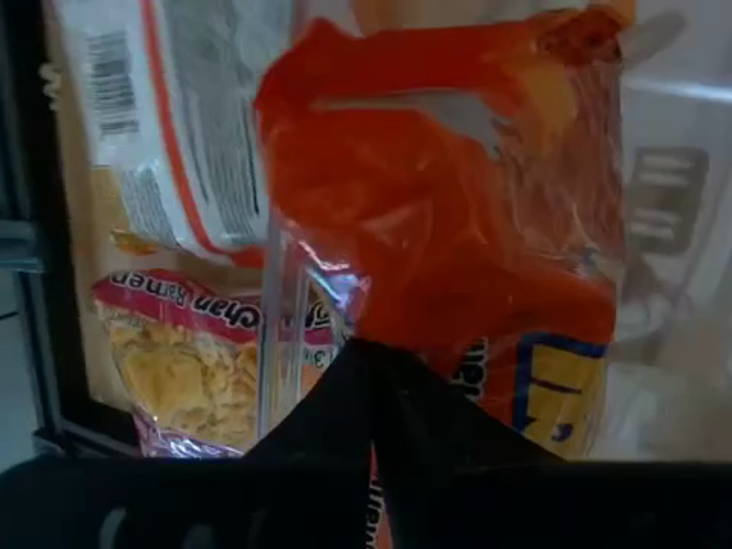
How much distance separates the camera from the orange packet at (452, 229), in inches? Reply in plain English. The orange packet at (452, 229) appears at a camera distance of 4 inches.
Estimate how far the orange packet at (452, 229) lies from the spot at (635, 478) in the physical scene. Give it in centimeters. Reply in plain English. Between the spot at (635, 478) and the orange packet at (452, 229), the distance is 6 centimeters.
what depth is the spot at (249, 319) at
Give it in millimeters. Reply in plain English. Measured from the camera, the spot at (249, 319) is 168 millimeters away.
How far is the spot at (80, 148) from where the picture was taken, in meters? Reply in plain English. Looking through the camera, the spot at (80, 148) is about 0.21 meters away.
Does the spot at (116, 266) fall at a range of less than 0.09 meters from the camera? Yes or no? no
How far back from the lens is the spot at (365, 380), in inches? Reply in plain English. The distance from the camera to the spot at (365, 380) is 3 inches.
